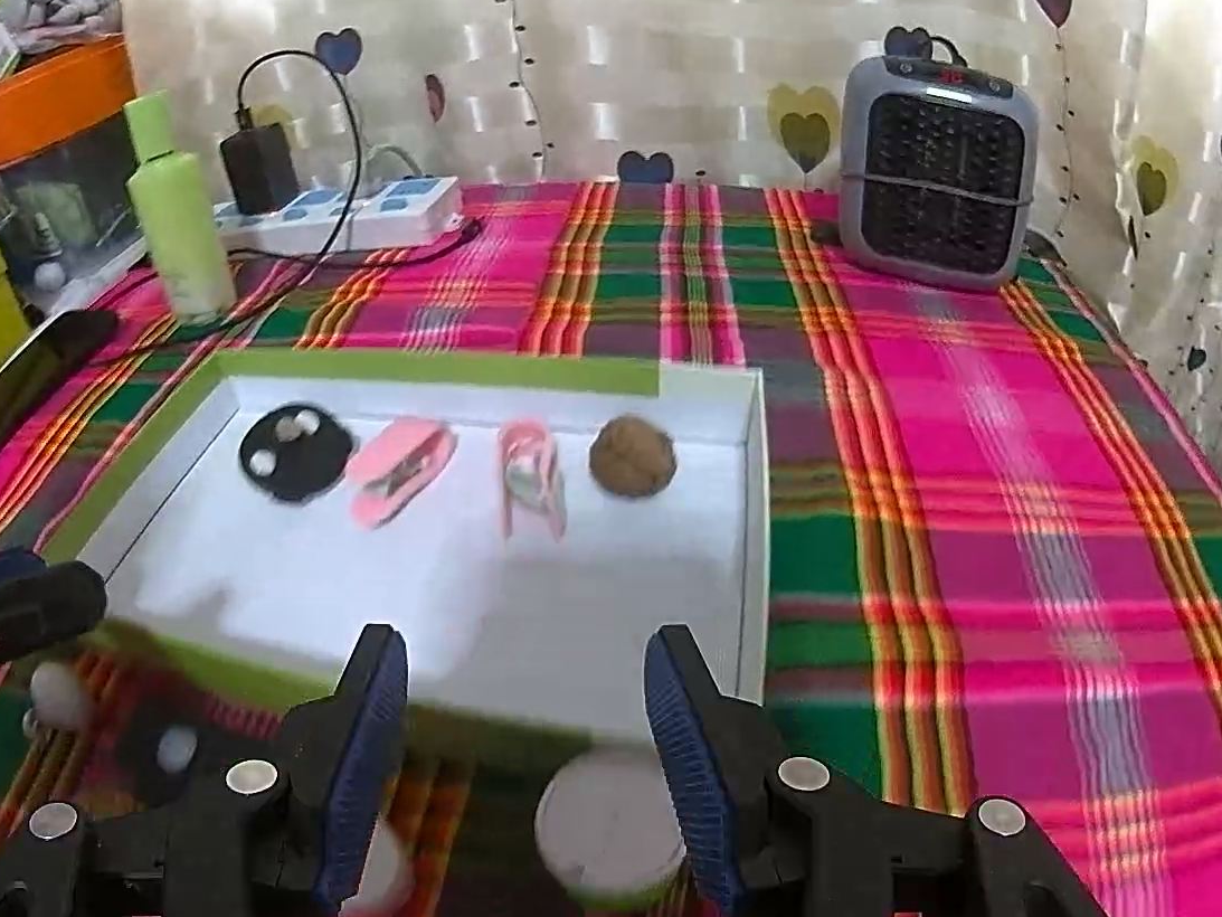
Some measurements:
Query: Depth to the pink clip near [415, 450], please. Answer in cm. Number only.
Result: 24.8
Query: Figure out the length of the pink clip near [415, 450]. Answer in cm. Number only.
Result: 4.6
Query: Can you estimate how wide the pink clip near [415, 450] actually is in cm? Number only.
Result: 2.6
